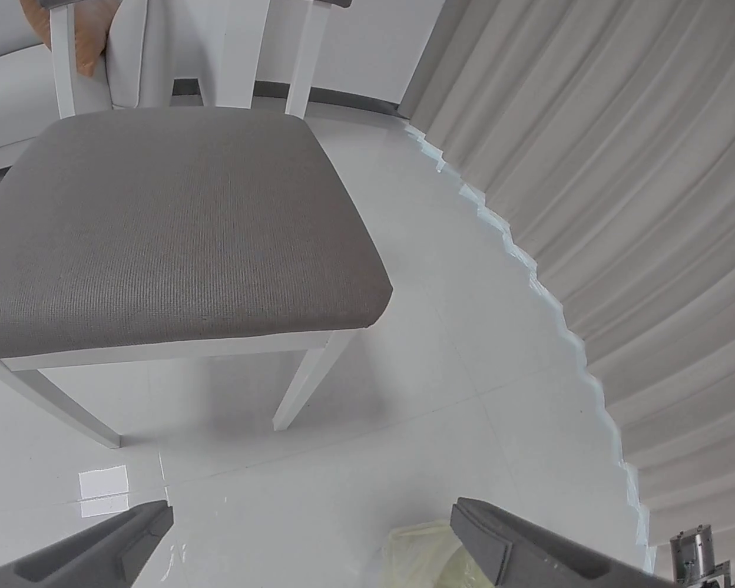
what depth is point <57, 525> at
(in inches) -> 9.8 in
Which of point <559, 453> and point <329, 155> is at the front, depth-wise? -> Point <559, 453>
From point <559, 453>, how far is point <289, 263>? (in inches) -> 40.6 in
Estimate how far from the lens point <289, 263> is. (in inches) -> 8.9 in
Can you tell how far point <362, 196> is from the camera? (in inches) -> 46.6 in
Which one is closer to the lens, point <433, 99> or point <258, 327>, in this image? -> Point <258, 327>
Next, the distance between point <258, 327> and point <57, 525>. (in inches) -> 22.8 in
